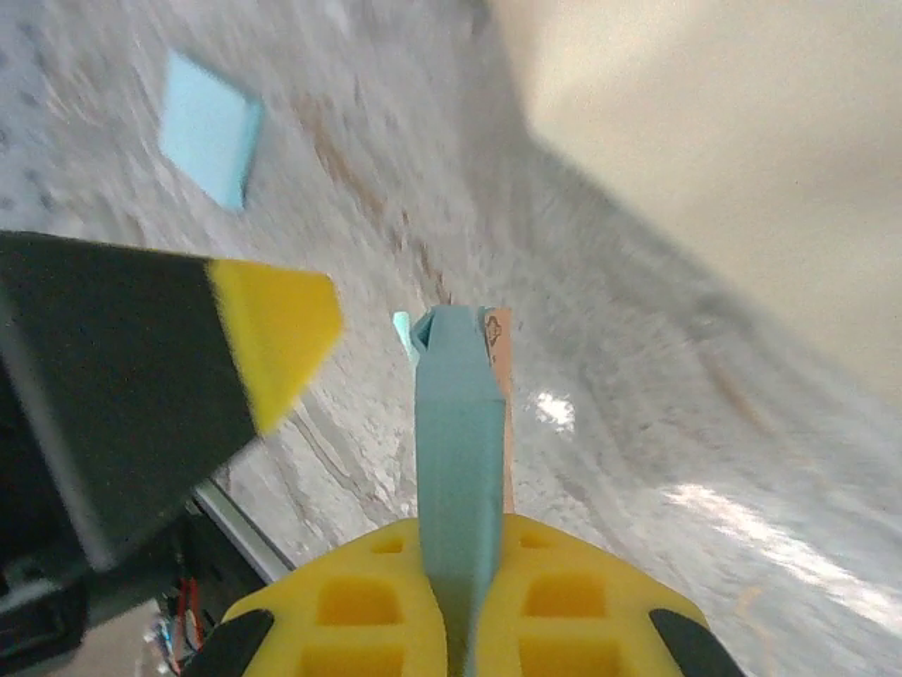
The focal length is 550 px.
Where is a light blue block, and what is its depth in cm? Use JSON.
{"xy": [458, 401], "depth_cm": 6.6}
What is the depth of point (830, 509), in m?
0.126
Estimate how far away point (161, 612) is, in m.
0.363
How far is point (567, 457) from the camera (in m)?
0.169
